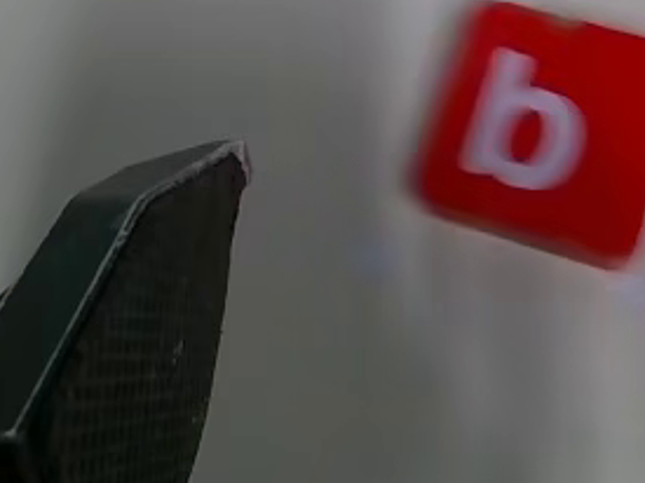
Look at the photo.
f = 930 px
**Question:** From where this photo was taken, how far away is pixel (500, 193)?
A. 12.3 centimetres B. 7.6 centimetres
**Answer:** A

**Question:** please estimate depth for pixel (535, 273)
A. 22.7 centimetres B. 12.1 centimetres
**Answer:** B

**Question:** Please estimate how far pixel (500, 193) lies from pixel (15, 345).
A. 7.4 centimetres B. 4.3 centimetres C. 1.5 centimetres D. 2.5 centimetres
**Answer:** A

